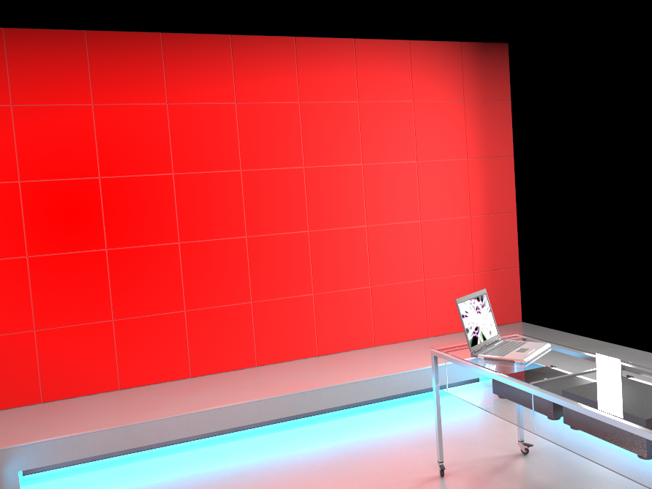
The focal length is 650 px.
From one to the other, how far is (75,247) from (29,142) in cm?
75

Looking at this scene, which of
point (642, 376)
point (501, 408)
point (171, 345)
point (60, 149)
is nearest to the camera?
point (642, 376)

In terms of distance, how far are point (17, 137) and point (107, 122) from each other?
58cm

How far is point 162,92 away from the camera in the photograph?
4.64 meters

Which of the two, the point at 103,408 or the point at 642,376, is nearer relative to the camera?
the point at 642,376

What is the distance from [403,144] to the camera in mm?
5363

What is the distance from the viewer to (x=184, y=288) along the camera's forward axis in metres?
4.76

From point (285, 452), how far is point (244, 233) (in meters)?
1.71

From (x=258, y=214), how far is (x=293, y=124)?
0.75 metres

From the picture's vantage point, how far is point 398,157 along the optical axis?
17.5ft

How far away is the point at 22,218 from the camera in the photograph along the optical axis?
4.35 meters

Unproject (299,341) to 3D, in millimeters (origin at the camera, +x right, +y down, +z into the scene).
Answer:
(-206, 761, 5107)

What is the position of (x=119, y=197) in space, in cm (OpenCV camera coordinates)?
(-144, -33, 457)

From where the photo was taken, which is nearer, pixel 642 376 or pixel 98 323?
pixel 642 376

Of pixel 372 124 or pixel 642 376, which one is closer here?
pixel 642 376

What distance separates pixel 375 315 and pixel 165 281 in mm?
1709

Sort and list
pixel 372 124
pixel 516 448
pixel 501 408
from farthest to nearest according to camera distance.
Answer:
pixel 372 124, pixel 516 448, pixel 501 408

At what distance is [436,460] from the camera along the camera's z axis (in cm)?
363

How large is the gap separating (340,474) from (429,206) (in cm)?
262

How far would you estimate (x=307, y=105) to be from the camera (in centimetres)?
504

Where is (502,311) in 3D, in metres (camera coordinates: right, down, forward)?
(1.58, 0.60, 5.80)

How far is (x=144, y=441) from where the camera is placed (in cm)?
392

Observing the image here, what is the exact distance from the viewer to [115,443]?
386cm
